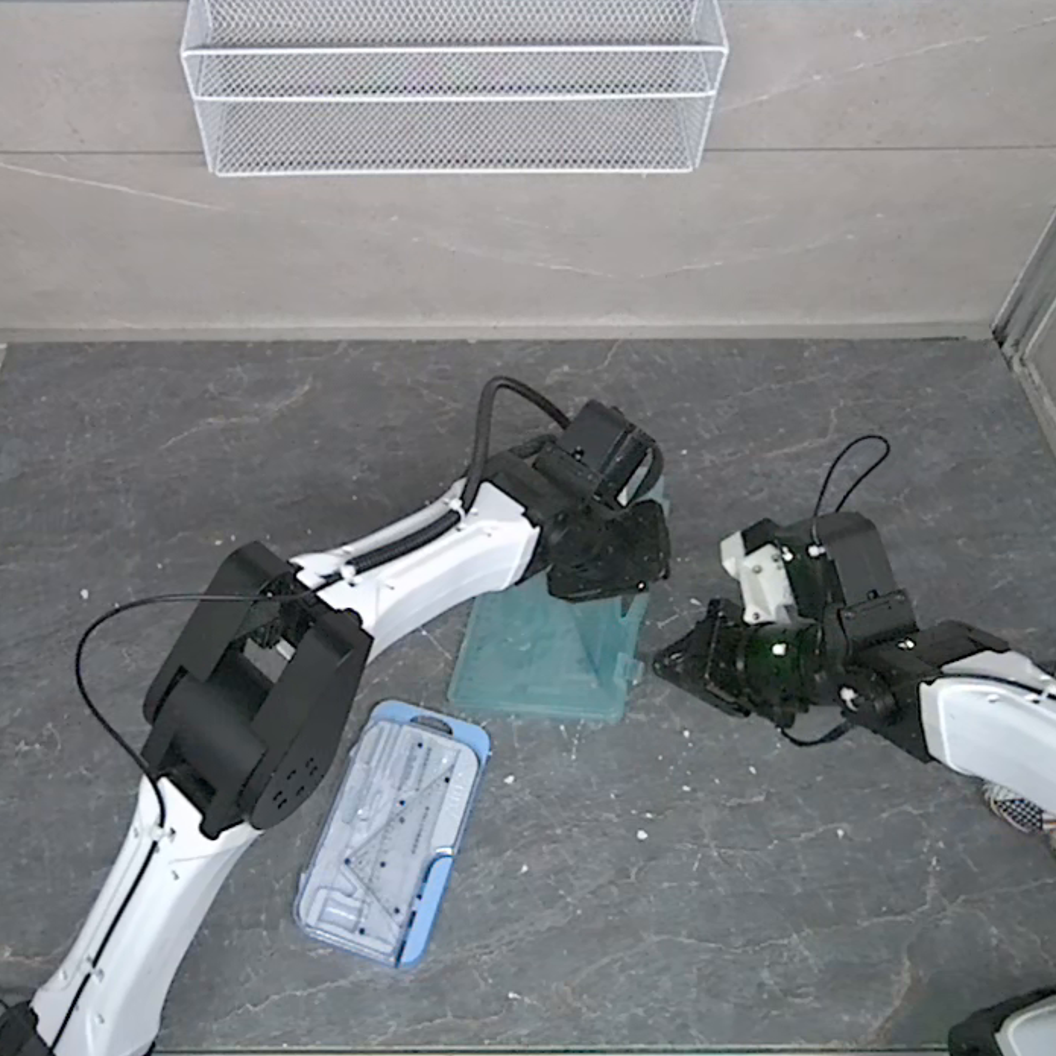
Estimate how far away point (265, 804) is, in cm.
56.8
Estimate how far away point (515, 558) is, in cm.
70.9
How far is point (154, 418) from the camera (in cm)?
116.5
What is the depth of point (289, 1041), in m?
0.788
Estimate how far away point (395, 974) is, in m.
0.814
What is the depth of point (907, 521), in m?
1.076
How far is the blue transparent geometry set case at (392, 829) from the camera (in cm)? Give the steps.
Actual size: about 20.3 cm
Endpoints: (345, 951), (439, 707)
Apparent size = sqrt((439 - 345)^2 + (951 - 707)^2) = 261 px
Focal length: about 1110 px
Depth = focal length * actual size / apparent size = 1110 * 20.3 / 261 = 86.3 cm
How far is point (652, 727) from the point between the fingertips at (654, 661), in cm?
8.1
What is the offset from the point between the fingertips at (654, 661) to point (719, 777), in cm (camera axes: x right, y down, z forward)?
5.8, 9.9, 2.1
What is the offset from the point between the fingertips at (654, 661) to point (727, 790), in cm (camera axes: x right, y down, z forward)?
6.2, 10.8, 1.2
